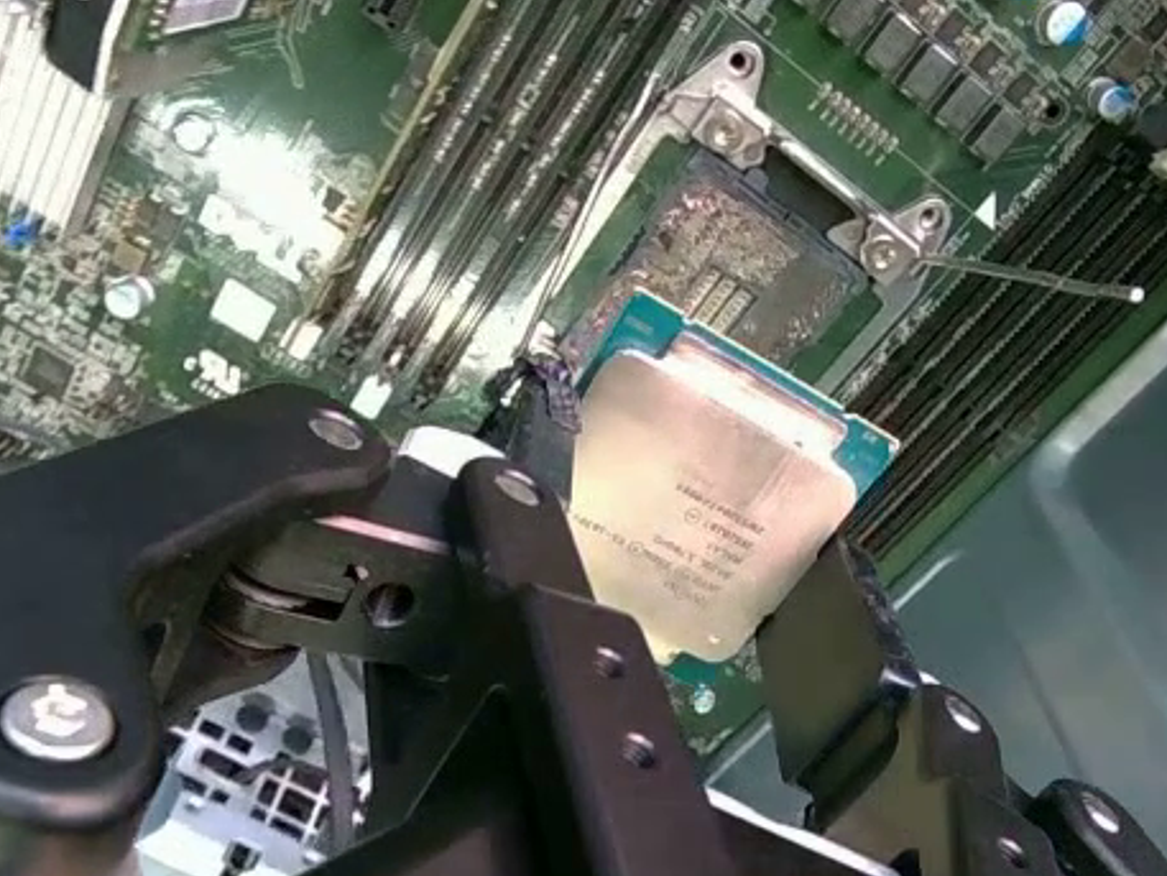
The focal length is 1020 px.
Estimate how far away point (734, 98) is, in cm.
22.0
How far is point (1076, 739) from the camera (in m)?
0.203
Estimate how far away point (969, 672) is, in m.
0.243
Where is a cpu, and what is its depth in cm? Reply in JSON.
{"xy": [706, 506], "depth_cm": 15.0}
